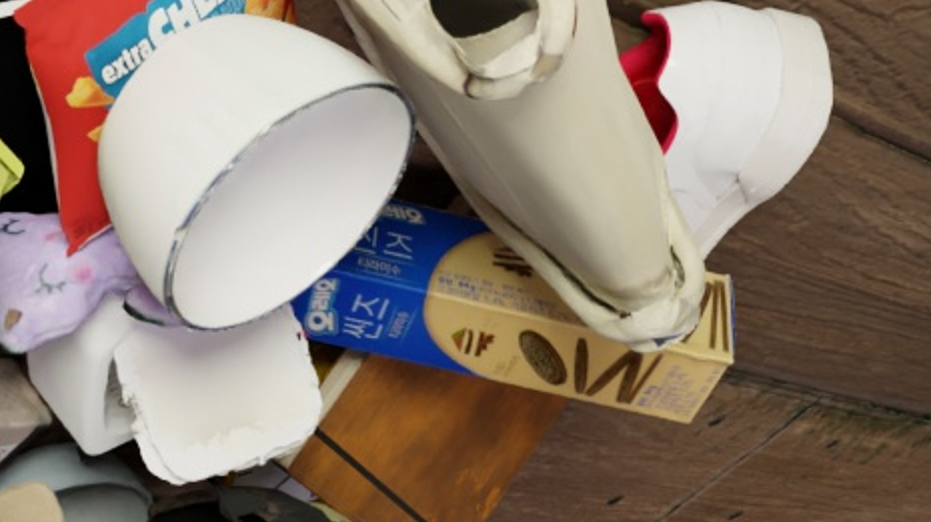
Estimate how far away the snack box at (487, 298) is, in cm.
85.1
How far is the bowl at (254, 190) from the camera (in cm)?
66.4
